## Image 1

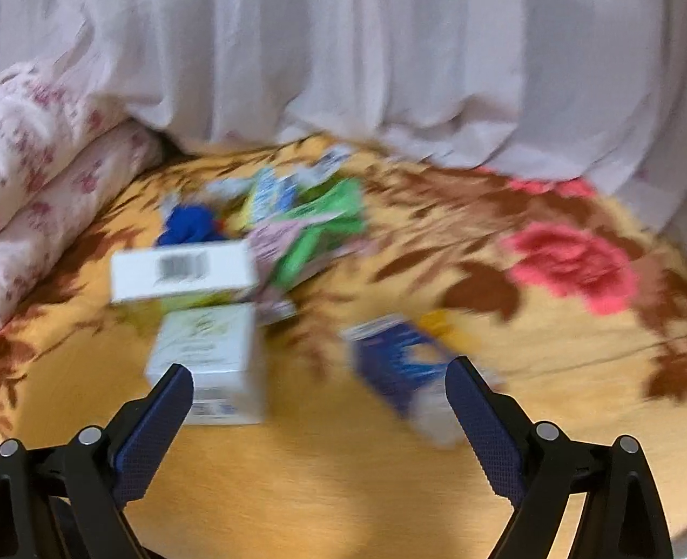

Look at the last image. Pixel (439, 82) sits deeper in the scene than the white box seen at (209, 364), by 29 cm.
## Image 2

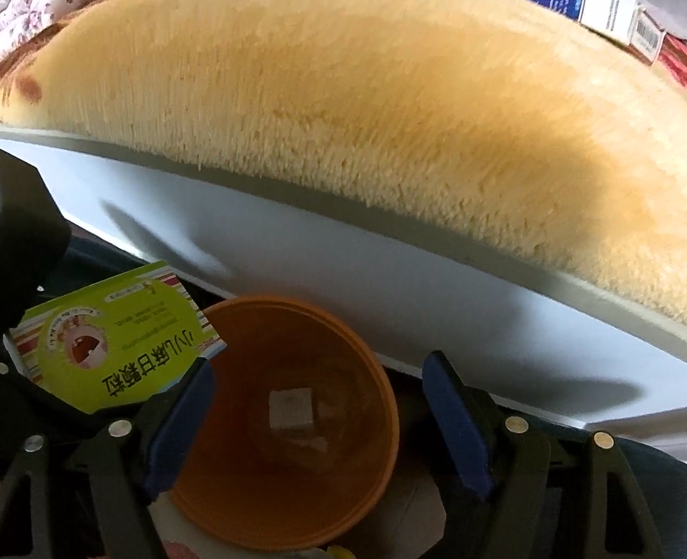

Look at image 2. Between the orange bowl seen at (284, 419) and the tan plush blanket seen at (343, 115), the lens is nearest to the tan plush blanket.
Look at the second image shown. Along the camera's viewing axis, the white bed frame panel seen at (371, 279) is 23 cm out.
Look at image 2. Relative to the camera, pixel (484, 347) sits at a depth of 25 cm.
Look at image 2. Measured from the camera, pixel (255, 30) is 9 cm away.
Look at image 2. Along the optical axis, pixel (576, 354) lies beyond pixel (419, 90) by 11 cm.
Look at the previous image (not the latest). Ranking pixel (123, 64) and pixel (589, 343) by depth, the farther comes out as pixel (123, 64).
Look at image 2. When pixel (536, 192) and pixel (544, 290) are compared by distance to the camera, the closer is pixel (536, 192).
